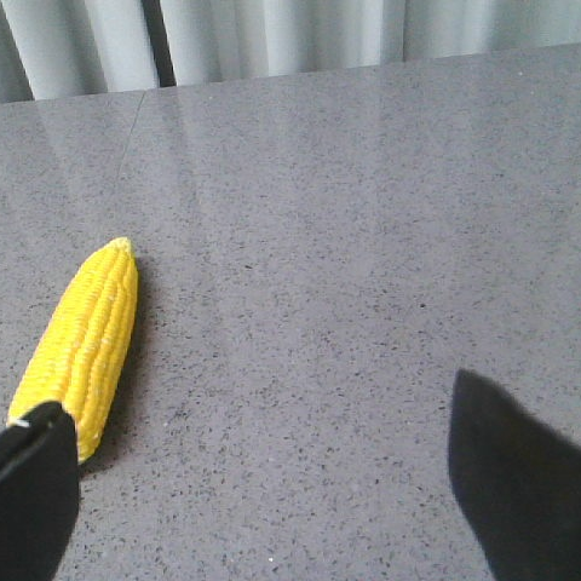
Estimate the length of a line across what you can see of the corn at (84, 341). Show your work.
True span ≈ 4.6 cm
Endpoints: (48, 325), (123, 359)
Span in pixels = √((123 − 48)² + (359 − 325)²) = 82 px
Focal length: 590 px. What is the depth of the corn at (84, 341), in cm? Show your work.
Depth = focal length × true span / span in pixels = 590 × 4.6 / 82 = 33.1 cm
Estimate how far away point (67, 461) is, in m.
0.109
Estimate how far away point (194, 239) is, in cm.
47.2
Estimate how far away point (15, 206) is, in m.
0.537
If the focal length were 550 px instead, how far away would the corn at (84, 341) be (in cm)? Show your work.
Depth = focal length × true span / span in pixels = 550 × 4.6 / 82 = 30.9 cm
